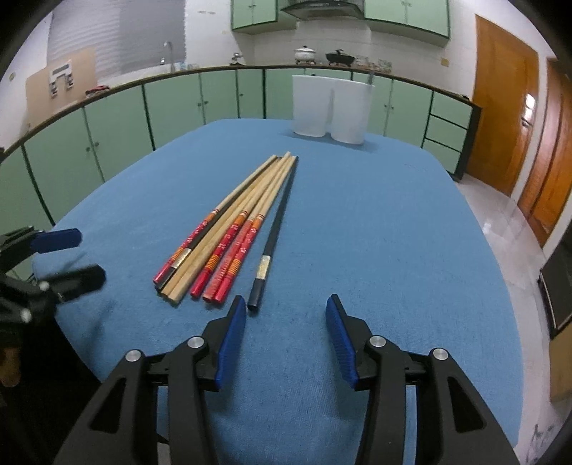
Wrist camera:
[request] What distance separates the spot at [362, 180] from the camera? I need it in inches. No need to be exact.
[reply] 10 inches
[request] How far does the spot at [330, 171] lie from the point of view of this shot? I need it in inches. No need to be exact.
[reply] 11 inches
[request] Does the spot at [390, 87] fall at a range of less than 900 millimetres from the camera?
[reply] No
